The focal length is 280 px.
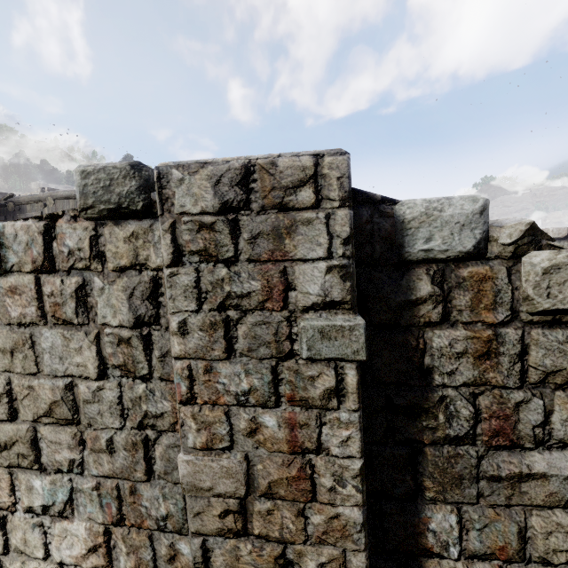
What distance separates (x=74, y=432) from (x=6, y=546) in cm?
152

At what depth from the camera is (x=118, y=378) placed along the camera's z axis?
2.52 metres

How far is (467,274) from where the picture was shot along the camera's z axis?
2.09 metres

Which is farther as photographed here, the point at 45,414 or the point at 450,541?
the point at 45,414

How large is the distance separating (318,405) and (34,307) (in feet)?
8.68

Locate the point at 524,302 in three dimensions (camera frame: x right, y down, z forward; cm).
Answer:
(174, 13, 205)

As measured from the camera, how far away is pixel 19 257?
2545 millimetres

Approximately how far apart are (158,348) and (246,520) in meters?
1.46

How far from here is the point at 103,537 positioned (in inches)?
106

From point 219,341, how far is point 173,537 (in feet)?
6.86

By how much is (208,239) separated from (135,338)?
1239 mm

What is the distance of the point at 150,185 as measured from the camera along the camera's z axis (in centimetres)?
234

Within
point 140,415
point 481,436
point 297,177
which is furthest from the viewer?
point 140,415

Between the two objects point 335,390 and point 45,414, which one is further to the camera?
point 45,414

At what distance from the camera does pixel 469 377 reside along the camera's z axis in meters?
2.15

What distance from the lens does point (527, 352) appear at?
2086 mm

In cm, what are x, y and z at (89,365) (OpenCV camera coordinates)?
(-175, 73, 254)

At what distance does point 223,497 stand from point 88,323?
1815mm

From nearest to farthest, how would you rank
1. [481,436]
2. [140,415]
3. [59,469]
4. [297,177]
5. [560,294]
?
1. [297,177]
2. [560,294]
3. [481,436]
4. [140,415]
5. [59,469]

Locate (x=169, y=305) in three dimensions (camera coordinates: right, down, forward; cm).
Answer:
(-79, 15, 197)

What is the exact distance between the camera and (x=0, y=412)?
271 centimetres

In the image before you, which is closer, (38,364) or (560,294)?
(560,294)

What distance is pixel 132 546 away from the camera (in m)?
2.65
